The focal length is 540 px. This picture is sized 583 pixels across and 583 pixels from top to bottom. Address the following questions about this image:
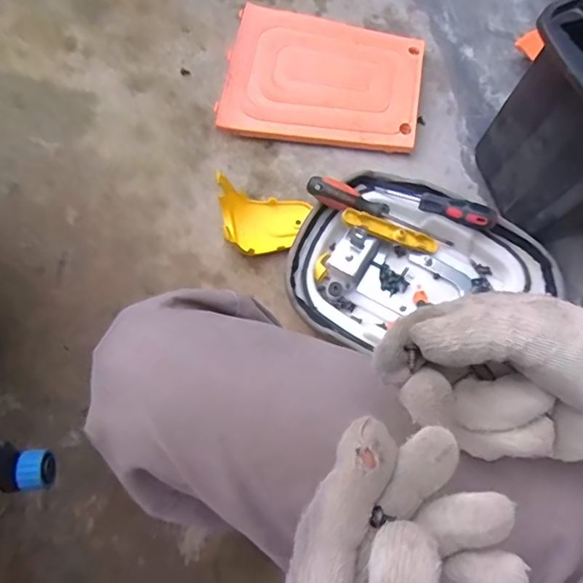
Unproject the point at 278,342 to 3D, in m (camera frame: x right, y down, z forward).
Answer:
(-0.008, 0.030, 0.313)

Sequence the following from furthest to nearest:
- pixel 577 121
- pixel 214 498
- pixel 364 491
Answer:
pixel 577 121 > pixel 214 498 > pixel 364 491

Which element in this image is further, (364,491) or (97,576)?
(97,576)

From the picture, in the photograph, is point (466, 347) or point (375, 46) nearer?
point (466, 347)

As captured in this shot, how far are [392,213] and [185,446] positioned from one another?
0.526m

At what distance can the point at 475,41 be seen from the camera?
91.7cm

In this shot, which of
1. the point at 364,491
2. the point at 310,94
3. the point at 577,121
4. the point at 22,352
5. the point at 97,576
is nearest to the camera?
the point at 364,491

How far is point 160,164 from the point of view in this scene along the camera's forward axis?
2.750 ft

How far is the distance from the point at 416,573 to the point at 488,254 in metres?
0.576

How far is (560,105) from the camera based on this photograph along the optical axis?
0.572 meters

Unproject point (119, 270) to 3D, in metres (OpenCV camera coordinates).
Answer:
(-0.254, -0.031, 0.793)

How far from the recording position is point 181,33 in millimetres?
919

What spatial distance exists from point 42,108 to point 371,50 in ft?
1.777

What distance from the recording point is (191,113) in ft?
2.858

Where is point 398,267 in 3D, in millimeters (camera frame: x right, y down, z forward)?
(145, -32, 726)

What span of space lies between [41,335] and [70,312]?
0.165 ft

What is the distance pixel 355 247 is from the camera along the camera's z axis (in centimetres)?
71.2

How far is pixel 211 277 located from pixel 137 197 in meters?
0.177

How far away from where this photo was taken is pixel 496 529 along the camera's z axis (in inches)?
8.74

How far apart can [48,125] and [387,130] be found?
1.773ft

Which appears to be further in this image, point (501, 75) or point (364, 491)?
point (501, 75)

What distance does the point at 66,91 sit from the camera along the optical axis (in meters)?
0.884

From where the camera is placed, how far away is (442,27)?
3.006ft
